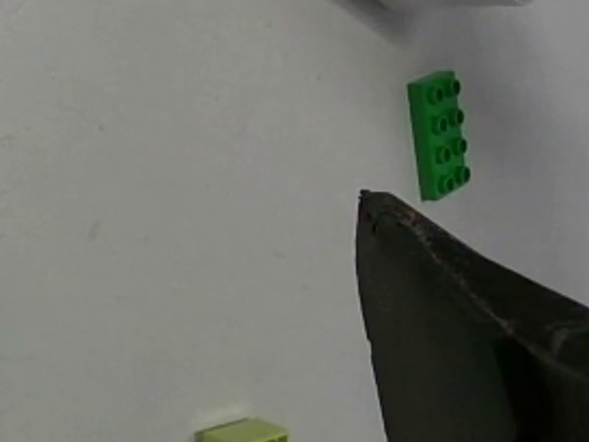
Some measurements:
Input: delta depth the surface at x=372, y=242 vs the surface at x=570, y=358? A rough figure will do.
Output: Depth difference is 2 inches.
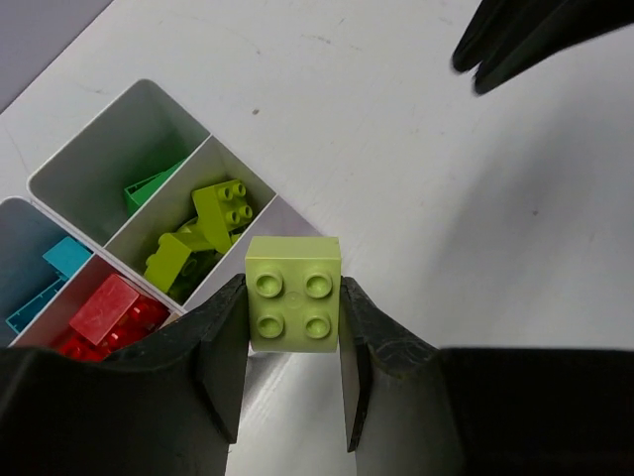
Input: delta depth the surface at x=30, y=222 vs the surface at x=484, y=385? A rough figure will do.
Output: Depth difference is 7 inches.
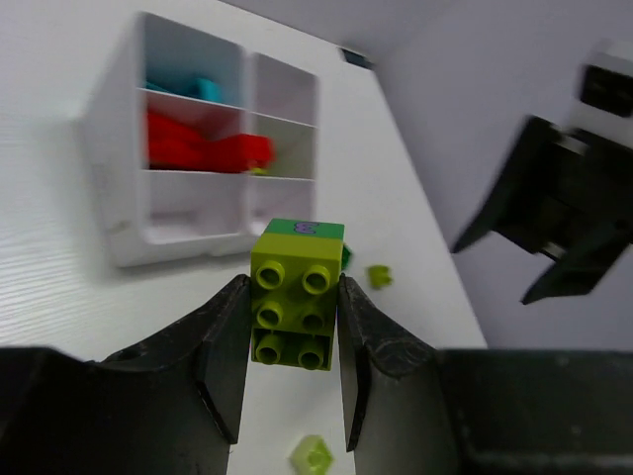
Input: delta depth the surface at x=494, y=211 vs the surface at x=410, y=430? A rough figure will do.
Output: Depth difference is 10 inches.
